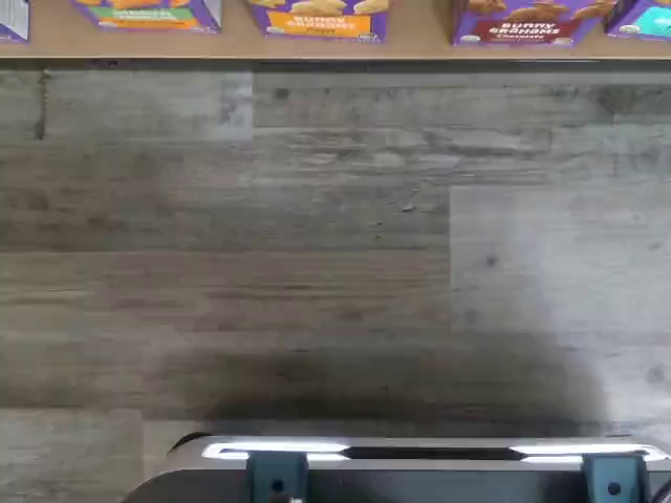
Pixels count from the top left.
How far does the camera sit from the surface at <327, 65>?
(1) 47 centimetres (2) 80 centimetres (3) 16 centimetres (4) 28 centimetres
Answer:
2
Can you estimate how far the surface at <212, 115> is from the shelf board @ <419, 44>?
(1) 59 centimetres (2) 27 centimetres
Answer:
2
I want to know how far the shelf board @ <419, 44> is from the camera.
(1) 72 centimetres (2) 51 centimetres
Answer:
1
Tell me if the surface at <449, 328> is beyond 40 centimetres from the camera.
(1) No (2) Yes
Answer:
2
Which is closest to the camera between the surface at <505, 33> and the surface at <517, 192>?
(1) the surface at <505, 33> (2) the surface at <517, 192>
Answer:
1
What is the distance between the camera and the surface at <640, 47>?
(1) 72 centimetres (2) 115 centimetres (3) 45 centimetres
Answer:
1
